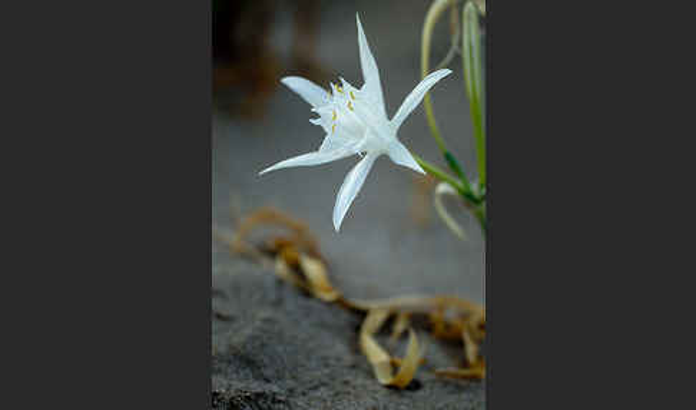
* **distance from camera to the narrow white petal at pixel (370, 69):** 410 millimeters
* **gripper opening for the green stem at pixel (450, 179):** 4 millimeters
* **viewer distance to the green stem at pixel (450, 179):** 454 millimeters
